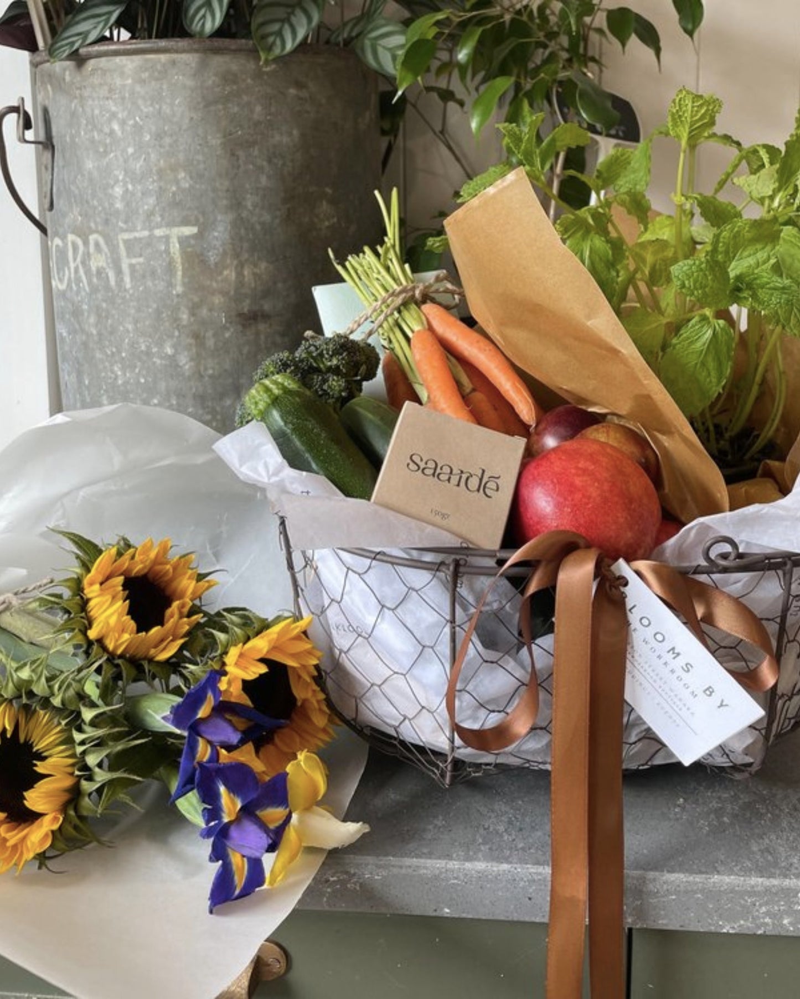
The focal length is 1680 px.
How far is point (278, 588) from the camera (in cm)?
113.8
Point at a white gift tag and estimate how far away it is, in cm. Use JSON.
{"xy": [679, 678], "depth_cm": 90.9}
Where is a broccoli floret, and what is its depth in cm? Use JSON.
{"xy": [322, 369], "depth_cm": 108.8}
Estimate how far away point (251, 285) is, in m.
1.304
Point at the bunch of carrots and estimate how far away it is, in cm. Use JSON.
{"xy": [436, 345], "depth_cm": 112.5}
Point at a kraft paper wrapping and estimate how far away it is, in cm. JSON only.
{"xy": [571, 334], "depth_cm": 99.1}
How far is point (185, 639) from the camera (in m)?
0.999
